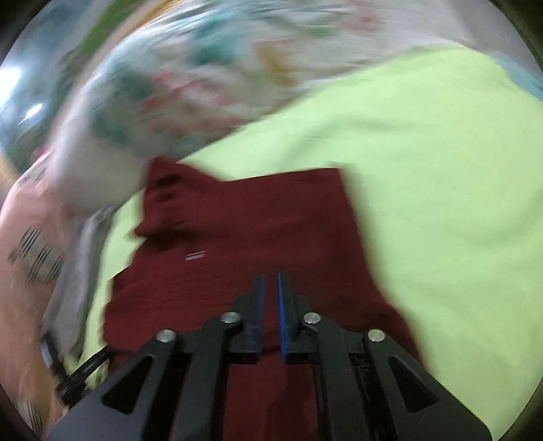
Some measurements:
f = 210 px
Range to pixel (199,319)? 20.2 centimeters.
Is the camera closer to pixel (404,115) than to pixel (382,72)? Return a boolean. True
Identify whichever of pixel (366,360) and pixel (249,104) lies farther from the camera. The more distant is pixel (249,104).
Given pixel (434,162) and pixel (319,80), return the one farther from the camera. I think pixel (319,80).
Not the pixel distance, the real one: how far is pixel (382,72) from pixel (319,80)? That's roughly 14.3 centimeters.
